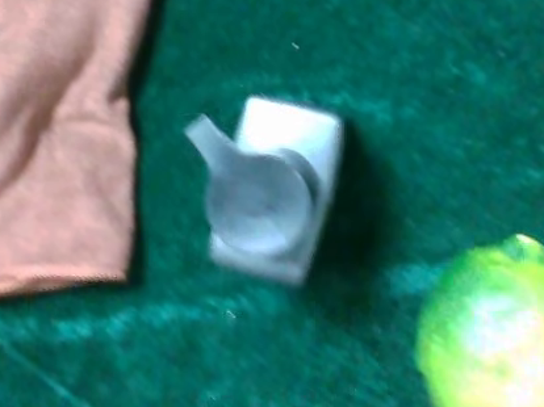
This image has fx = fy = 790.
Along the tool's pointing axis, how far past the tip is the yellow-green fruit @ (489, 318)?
15.1 cm or so.

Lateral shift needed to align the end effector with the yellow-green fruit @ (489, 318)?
Around 9.8 cm to the right.

